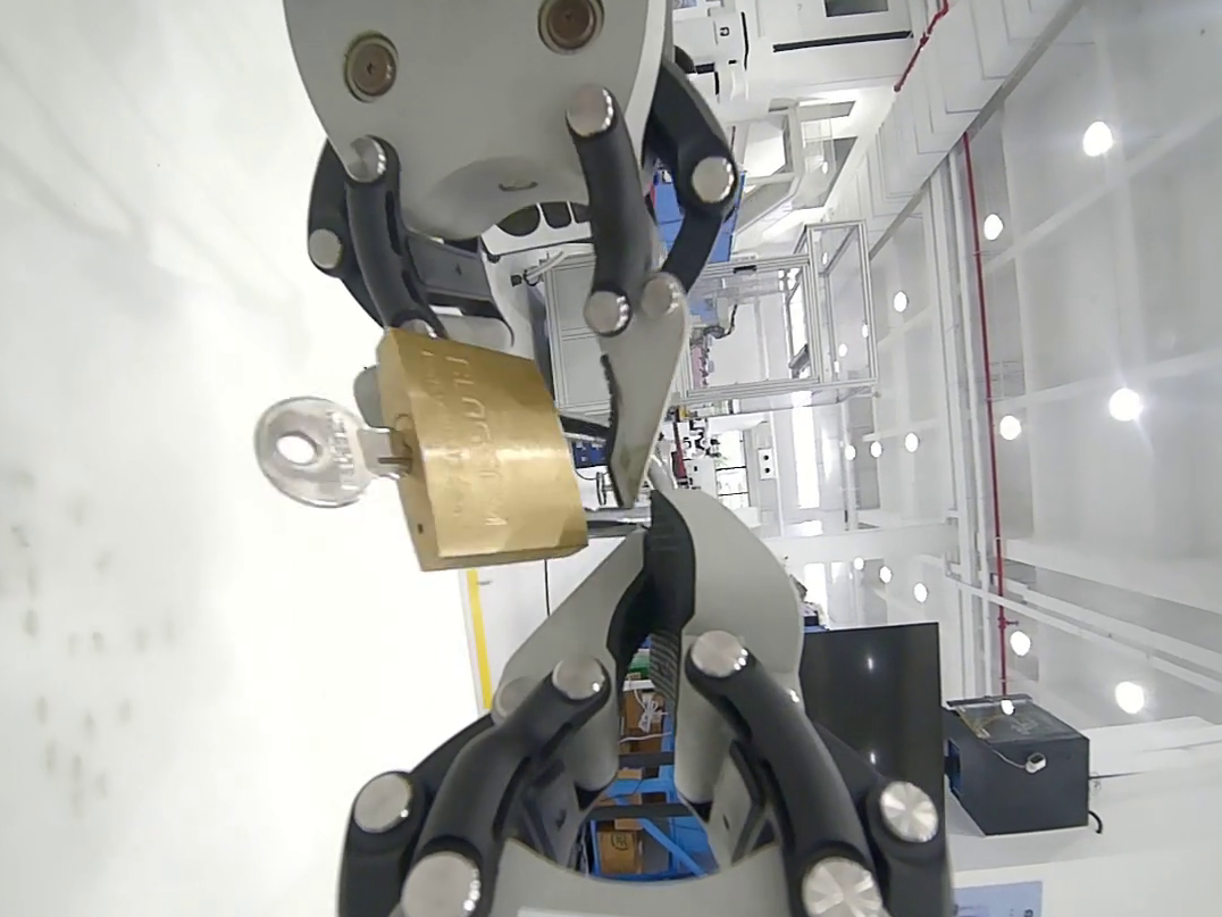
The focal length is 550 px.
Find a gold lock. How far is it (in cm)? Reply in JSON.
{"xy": [487, 492], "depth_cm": 11.0}
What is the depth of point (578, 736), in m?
0.081
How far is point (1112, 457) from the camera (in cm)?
384.9
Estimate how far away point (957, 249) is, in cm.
513.7
